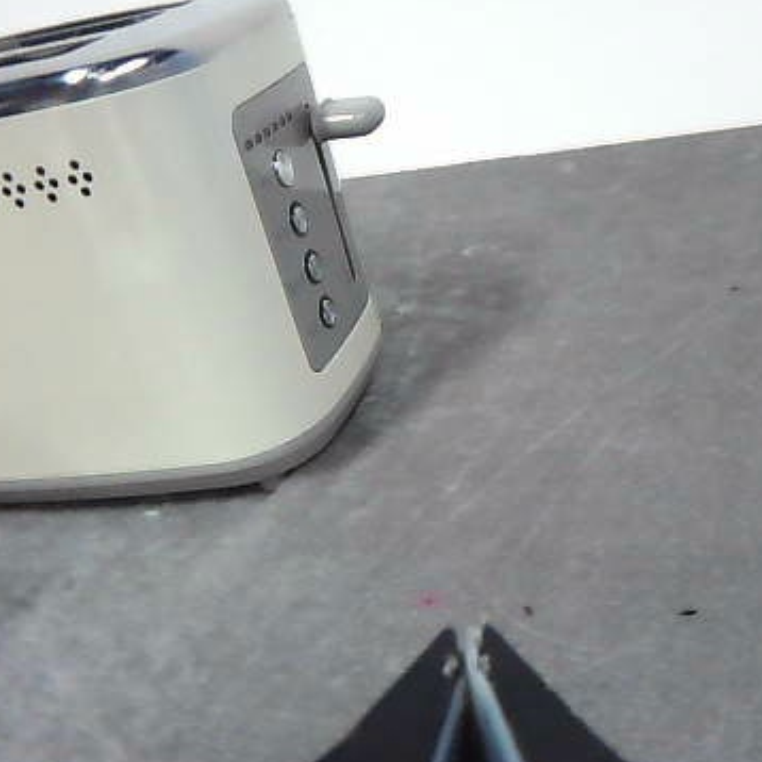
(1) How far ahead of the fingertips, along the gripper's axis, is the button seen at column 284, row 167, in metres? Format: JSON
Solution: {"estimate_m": 0.296}
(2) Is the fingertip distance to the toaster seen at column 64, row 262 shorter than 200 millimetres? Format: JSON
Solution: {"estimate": false}
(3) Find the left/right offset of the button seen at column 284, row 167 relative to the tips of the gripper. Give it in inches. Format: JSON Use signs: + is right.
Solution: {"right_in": -2.9}
